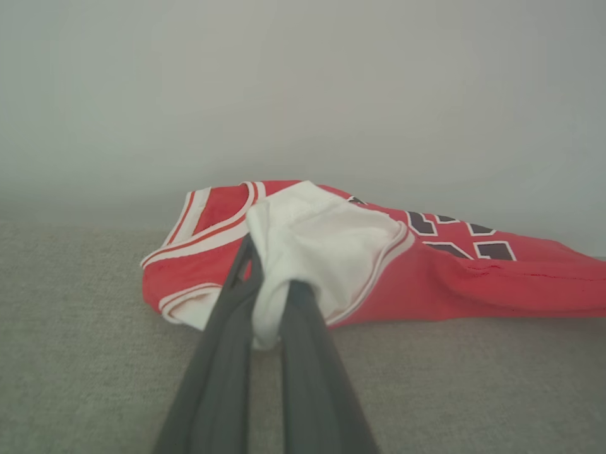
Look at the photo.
I'd like the distance from the camera to the pale wall at column 283, row 94. Answer in cm.
33.6 cm
Can you tell how far the spot at column 40, row 38 is from the camera? Answer in cm.
26.8 cm
Looking at this photo, what's the depth of the spot at column 601, row 97? Answer in cm.
38.0 cm
